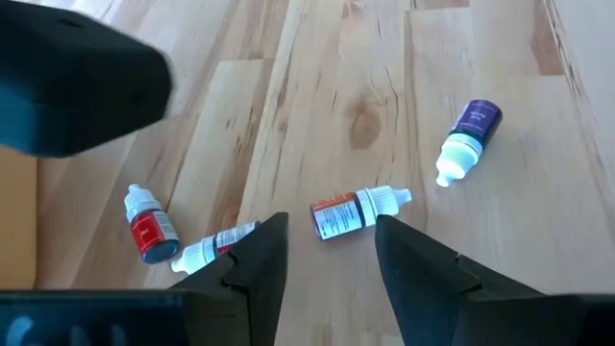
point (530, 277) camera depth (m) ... 0.13
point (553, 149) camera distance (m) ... 0.16
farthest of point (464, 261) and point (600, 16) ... point (600, 16)
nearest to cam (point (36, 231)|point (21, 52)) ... point (21, 52)
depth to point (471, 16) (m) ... 0.21
